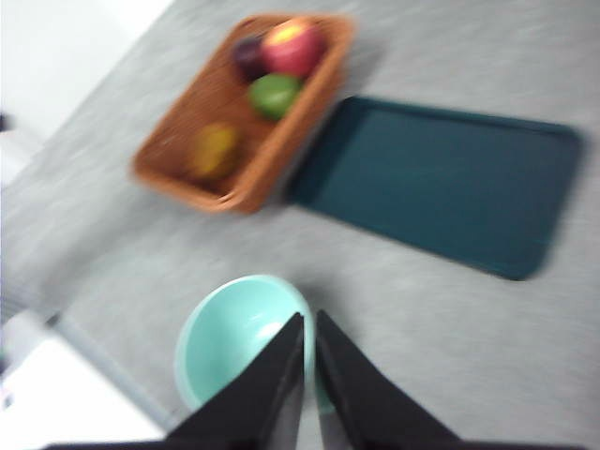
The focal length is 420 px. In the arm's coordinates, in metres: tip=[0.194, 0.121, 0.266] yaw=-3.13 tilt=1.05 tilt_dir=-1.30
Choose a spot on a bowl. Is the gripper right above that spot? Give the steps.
Bowl: at (240, 316)
Spot straight below the gripper: (442, 449)
Error right in the picture ≈ -0.162 m
Error up in the picture ≈ 0.114 m
Picture right, in the arm's axes = (cos(yaw), sin(yaw)) = (cos(-3.13), sin(-3.13)) = (-1.000, -0.012)
Picture up, in the arm's axes = (-sin(yaw), cos(yaw)) = (0.012, -1.000)
Move = error right × picture right + error up × picture up = -0.162 × (-1.000, -0.012) + 0.114 × (0.012, -1.000) = (0.163, -0.112) m
New position = tip + move = (0.194, 0.121) + (0.163, -0.112) = (0.357, 0.009) m
Length of the move = √(0.163² + (-0.112)²) = 0.198 m
Lined up (within 0.02 m)? 0.198 ≥ 0.02, so no
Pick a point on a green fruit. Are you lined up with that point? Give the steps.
Green fruit: at (274, 93)
Spot straight below the gripper: (442, 449)
Error right in the picture ≈ -0.116 m
Error up in the picture ≈ 0.364 m
Picture right, in the arm's axes = (cos(yaw), sin(yaw)) = (cos(-3.13), sin(-3.13)) = (-1.000, -0.012)
Picture up, in the arm's axes = (-sin(yaw), cos(yaw)) = (0.012, -1.000)
Move = error right × picture right + error up × picture up = -0.116 × (-1.000, -0.012) + 0.364 × (0.012, -1.000) = (0.120, -0.363) m
New position = tip + move = (0.194, 0.121) + (0.120, -0.363) = (0.314, -0.242) m
Length of the move = √(0.120² + (-0.363)²) = 0.382 m
Lined up (within 0.02 m)? 0.382 ≥ 0.02, so no
